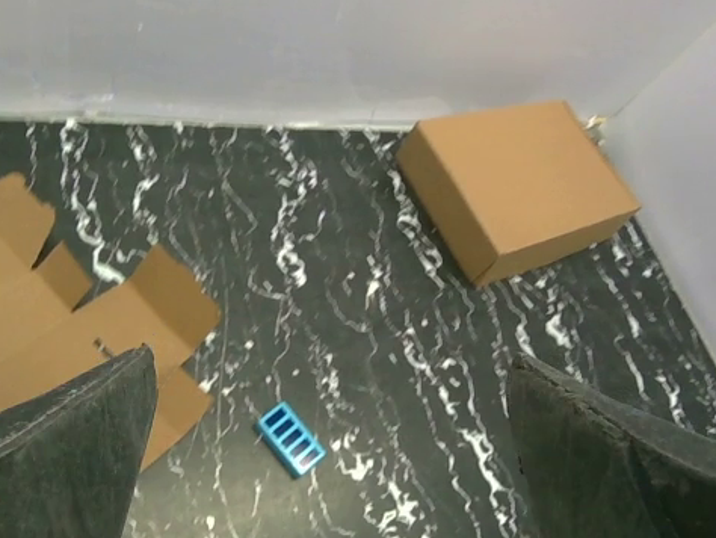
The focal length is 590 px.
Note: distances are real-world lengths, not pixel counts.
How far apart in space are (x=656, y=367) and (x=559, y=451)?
69.1 centimetres

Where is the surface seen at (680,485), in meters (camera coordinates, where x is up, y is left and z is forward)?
(-0.027, -0.040, 0.074)

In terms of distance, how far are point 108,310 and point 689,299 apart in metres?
0.73

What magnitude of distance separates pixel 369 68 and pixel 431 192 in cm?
15.8

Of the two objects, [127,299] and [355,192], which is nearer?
[127,299]

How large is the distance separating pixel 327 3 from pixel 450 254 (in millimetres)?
294

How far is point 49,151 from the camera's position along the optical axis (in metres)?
0.55

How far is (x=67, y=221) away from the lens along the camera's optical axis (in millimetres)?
520

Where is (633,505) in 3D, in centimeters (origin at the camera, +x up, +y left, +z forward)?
(-3.4, -4.0, 8.5)

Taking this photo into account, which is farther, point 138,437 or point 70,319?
point 70,319

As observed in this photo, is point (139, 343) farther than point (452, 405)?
No

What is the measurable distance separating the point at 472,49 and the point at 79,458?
700 mm

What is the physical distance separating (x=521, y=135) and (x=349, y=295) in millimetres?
315

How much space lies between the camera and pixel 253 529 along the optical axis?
0.45 meters

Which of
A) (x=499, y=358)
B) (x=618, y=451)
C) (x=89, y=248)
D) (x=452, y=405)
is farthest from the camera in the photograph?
(x=499, y=358)

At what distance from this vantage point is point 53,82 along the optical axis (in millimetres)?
557

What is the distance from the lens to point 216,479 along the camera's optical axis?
461mm

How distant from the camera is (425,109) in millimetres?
771

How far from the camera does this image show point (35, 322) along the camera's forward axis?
1.519 ft

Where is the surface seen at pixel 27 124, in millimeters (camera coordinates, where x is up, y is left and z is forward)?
(137, 314, 553)

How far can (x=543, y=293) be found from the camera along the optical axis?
0.71 metres

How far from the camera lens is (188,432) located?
0.47 meters

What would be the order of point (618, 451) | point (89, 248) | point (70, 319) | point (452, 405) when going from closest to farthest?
point (618, 451) < point (70, 319) < point (89, 248) < point (452, 405)
